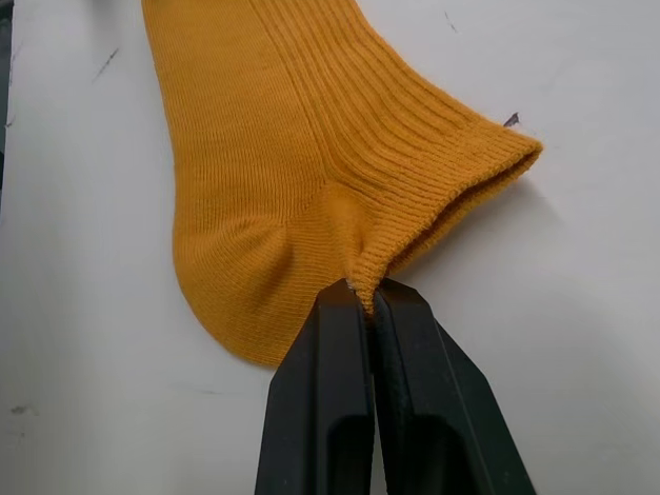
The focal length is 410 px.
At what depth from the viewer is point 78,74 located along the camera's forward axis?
0.160 metres

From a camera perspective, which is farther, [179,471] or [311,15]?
[311,15]

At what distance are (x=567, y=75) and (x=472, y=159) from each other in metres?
0.054

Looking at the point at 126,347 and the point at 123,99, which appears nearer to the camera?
the point at 126,347

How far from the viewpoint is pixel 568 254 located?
0.099 meters

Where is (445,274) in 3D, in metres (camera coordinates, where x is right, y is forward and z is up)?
(0.027, 0.098, -0.006)

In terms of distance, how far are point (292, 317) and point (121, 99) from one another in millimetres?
109

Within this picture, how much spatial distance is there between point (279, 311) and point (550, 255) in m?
0.067

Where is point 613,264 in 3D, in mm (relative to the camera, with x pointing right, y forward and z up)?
(68, 98, -4)

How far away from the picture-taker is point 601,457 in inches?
3.27

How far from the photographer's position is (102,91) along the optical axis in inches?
6.01

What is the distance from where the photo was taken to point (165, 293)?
112 mm

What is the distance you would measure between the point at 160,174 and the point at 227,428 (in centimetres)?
7.9

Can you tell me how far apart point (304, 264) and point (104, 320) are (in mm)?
59

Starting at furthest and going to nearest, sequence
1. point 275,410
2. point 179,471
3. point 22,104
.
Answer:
point 22,104
point 179,471
point 275,410

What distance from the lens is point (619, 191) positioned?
10.5 cm

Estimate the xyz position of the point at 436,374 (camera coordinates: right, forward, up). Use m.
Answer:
(0.016, 0.063, -0.019)

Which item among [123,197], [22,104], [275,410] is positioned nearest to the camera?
[275,410]

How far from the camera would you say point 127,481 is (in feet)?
0.315

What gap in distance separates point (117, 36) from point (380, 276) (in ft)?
0.505

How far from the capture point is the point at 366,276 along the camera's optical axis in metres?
0.090

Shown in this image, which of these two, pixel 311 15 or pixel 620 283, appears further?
pixel 311 15

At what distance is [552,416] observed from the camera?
87 millimetres
